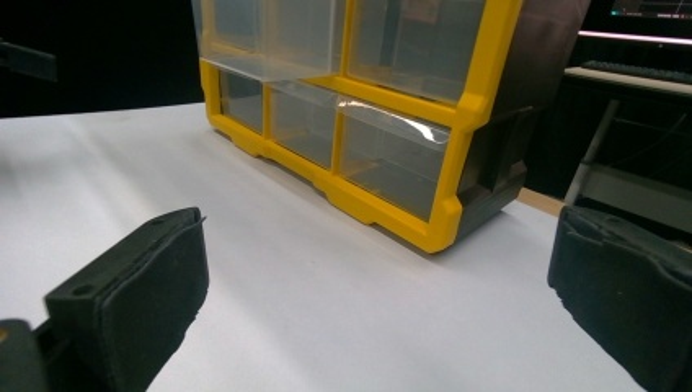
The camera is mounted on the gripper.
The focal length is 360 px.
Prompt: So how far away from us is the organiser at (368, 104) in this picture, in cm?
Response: That's 29.3 cm.

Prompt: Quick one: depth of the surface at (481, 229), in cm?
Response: About 33.8 cm.

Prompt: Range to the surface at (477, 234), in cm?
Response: Estimated at 32.9 cm.

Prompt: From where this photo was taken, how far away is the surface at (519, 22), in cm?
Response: 22.2 cm from the camera.

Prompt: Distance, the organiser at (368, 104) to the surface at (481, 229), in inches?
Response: Estimated: 6.3 in.

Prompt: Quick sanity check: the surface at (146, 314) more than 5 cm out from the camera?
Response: Yes.

